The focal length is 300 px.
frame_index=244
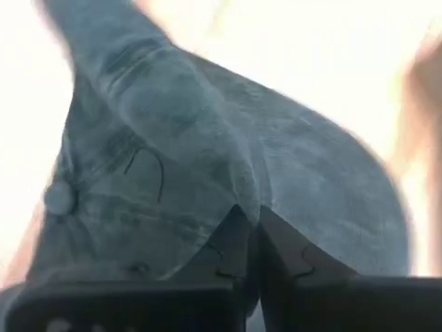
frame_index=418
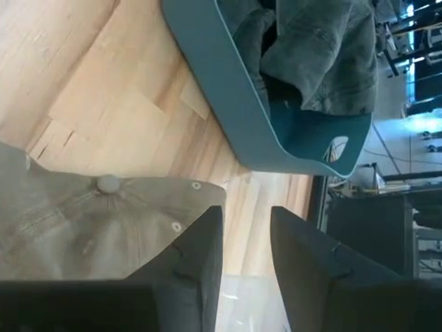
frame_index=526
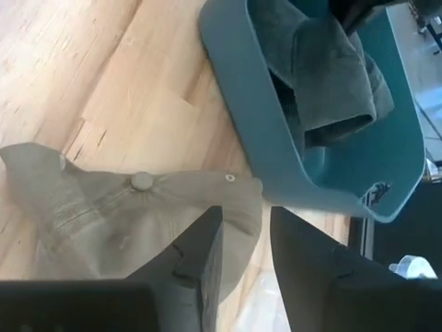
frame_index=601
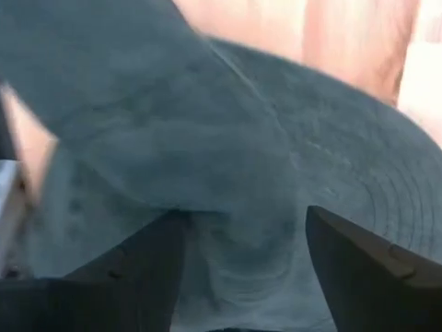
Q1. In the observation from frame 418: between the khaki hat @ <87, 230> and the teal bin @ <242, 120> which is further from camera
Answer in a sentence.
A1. The farther one is the teal bin.

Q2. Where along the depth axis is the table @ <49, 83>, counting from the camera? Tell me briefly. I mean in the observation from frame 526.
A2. 21.1cm or so.

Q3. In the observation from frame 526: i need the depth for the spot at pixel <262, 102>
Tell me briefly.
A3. Roughly 25.8cm.

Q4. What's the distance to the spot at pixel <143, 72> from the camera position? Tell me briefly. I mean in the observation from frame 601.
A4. 11.9cm from the camera.

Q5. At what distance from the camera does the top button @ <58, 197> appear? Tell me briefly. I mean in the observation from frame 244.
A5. Estimated at 15.5cm.

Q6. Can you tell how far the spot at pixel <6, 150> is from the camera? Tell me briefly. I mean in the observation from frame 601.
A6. Somewhere near 16.6cm.

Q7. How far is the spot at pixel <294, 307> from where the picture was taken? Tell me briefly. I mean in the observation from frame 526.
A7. Around 8.2cm.

